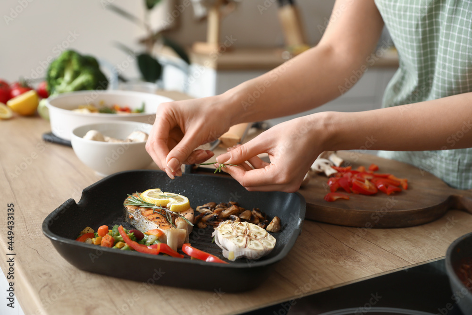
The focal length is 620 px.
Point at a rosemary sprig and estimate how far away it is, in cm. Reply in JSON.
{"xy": [154, 207], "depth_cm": 72.1}
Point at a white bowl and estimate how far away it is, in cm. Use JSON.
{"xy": [95, 97], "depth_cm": 111.2}
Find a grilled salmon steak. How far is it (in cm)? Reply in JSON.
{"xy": [161, 224], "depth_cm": 69.5}
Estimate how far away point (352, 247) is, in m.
0.706
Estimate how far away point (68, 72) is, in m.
1.199
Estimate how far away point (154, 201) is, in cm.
73.8
